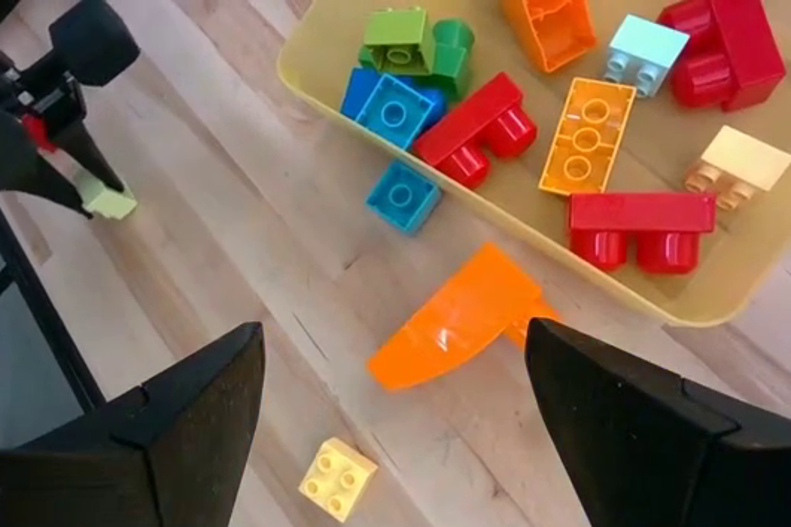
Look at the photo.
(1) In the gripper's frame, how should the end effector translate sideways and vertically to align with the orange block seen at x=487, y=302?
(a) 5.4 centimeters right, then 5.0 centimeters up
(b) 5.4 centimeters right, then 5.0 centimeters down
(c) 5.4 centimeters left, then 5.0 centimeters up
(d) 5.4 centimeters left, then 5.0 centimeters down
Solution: (b) 5.4 centimeters right, then 5.0 centimeters down
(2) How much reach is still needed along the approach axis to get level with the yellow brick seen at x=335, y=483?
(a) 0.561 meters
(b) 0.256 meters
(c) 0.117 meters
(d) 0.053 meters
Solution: (c) 0.117 meters
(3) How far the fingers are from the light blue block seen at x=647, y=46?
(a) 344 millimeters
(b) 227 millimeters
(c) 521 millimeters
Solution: (b) 227 millimeters
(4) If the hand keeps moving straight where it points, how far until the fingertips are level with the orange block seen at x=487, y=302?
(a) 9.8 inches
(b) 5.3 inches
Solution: (b) 5.3 inches
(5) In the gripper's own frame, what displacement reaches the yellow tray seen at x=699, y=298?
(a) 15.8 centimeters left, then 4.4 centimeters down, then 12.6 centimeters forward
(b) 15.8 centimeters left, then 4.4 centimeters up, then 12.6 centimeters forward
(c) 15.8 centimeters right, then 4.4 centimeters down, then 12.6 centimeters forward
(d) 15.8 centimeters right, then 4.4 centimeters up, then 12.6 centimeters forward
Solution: (c) 15.8 centimeters right, then 4.4 centimeters down, then 12.6 centimeters forward
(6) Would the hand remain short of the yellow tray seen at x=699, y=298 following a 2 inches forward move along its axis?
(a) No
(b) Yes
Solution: (b) Yes
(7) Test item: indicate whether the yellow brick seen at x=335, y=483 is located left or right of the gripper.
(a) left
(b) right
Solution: (a) left
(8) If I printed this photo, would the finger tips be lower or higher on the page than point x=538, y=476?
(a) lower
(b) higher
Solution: (b) higher
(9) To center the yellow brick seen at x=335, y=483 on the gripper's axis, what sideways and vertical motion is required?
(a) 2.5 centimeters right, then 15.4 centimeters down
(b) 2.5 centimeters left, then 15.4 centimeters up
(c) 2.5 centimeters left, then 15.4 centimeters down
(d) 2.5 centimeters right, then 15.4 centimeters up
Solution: (c) 2.5 centimeters left, then 15.4 centimeters down
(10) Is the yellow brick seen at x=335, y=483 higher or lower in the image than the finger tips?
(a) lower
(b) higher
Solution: (a) lower
